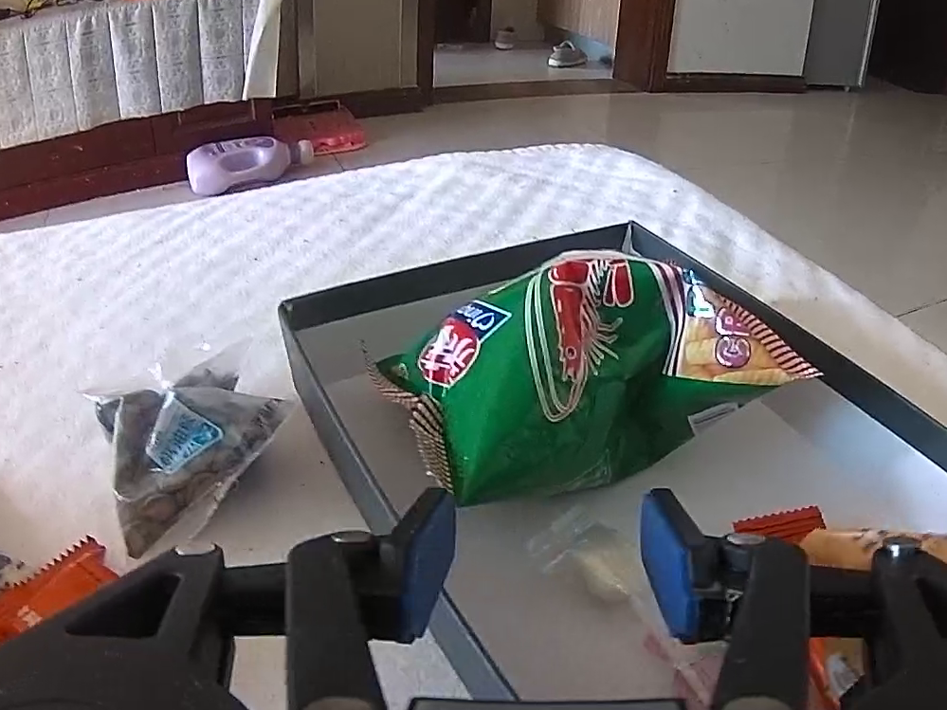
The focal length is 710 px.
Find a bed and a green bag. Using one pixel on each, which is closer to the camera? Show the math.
Bed: at (78, 277), depth ≈ 34.3 cm
Green bag: at (561, 381), depth ≈ 19.9 cm
Comparison: 19.9 < 34.3
Closer to the camera: green bag
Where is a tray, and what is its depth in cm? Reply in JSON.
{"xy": [912, 428], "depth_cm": 22.7}
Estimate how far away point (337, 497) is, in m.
0.233
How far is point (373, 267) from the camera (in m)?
0.370
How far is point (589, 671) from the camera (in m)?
0.181
